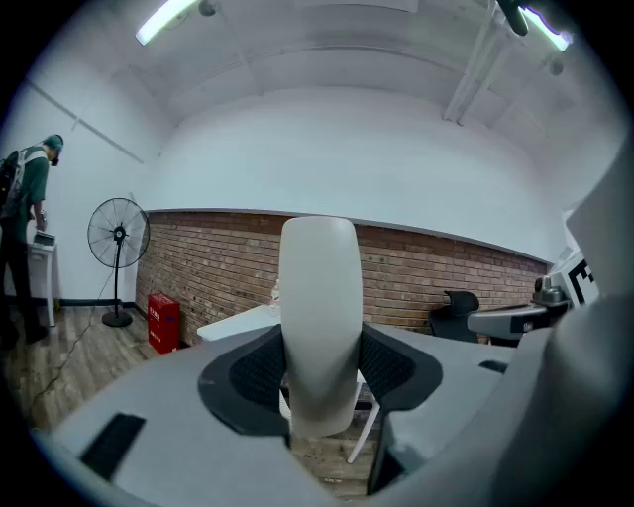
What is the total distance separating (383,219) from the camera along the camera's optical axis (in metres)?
0.902

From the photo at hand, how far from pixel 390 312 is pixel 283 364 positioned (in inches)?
42.05

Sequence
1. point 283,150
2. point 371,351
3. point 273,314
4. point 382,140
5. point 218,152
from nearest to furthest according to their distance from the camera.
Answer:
point 371,351 < point 273,314 < point 382,140 < point 283,150 < point 218,152

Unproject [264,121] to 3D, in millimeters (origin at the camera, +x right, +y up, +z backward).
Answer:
(-535, 1332, -1176)

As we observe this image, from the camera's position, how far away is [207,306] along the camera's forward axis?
1.116 meters

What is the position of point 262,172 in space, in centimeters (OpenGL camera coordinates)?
(-44.5, 63.8, -106.7)

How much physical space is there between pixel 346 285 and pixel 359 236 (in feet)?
3.341

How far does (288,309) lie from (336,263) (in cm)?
3.6

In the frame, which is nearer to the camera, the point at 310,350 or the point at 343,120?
the point at 310,350

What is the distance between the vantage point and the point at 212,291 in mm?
1128

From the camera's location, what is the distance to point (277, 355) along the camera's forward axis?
0.241 ft

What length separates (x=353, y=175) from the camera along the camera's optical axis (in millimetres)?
959

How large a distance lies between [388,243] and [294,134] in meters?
1.193

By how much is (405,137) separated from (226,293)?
6.351ft

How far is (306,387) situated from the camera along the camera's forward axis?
0.242 feet

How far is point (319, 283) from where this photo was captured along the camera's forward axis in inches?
3.09

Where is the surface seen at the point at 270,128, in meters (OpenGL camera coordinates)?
(-0.445, 1.184, -1.142)

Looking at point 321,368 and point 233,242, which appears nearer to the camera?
point 321,368

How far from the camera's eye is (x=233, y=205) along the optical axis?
106.1 centimetres

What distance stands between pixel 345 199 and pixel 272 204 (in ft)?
1.657

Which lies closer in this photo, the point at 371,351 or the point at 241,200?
the point at 371,351

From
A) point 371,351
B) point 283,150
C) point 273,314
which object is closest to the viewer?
point 371,351

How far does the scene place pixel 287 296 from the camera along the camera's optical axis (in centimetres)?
8.0
